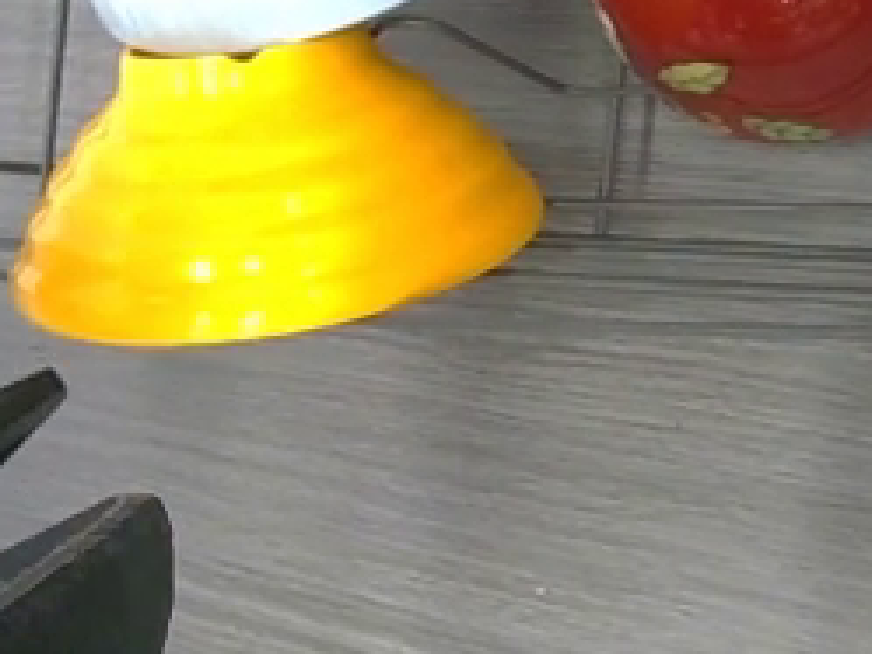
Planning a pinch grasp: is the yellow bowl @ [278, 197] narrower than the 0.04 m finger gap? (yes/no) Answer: no
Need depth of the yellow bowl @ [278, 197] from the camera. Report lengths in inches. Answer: 11.3 in
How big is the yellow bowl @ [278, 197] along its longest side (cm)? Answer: 11.2 cm
